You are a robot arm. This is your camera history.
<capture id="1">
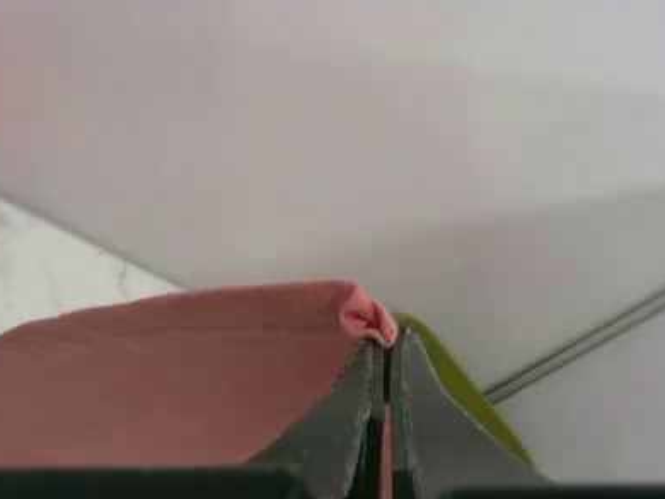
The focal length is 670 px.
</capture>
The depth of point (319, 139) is 32 in.
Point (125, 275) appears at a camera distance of 36 in.
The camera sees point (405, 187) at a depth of 35 in.
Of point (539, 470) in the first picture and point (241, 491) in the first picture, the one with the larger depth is point (539, 470) in the first picture.
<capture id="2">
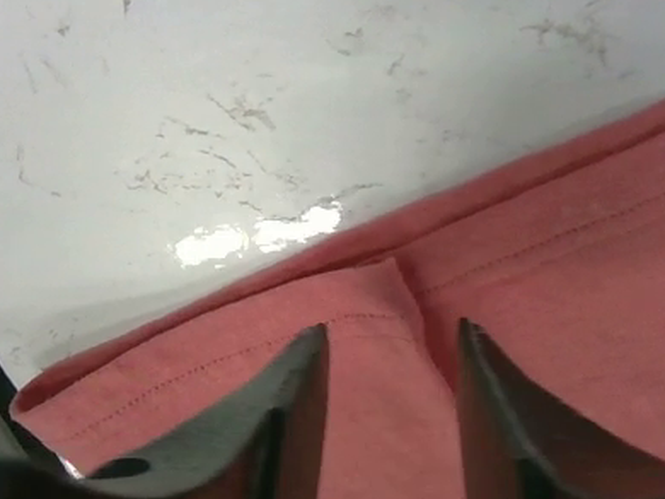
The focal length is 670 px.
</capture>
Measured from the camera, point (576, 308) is 7 in away.
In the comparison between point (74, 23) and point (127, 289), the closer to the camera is point (74, 23).
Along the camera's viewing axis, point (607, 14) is 5 in out.
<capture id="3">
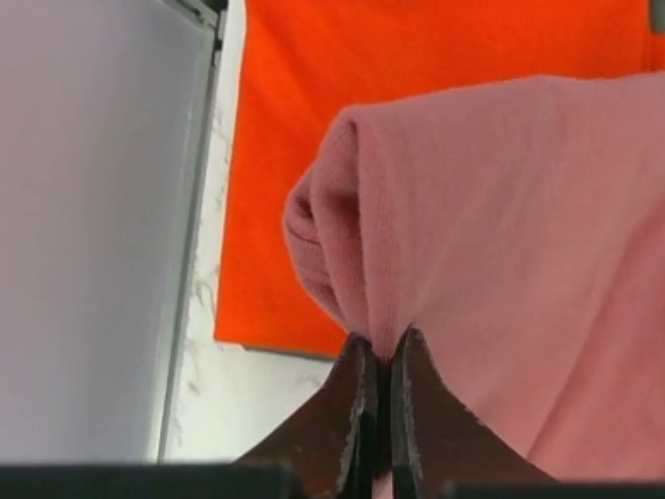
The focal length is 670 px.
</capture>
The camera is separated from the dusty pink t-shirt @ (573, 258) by 8 in.
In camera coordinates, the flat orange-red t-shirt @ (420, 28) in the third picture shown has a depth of 14 in.
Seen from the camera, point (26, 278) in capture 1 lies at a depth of 32 in.
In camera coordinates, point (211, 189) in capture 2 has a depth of 7 in.
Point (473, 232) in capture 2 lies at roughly 6 in from the camera.
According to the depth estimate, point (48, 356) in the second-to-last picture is 8 in from the camera.
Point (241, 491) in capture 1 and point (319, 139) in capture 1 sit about 31 in from each other.
